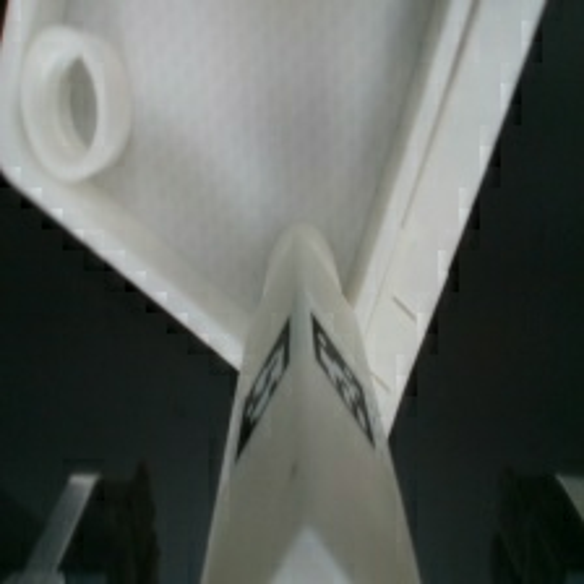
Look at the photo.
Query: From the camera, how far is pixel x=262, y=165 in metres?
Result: 0.185 m
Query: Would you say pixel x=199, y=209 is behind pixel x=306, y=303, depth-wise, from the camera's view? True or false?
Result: true
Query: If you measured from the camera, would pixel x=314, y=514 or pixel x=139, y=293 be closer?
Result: pixel x=314, y=514
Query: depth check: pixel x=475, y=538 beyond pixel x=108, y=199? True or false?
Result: true
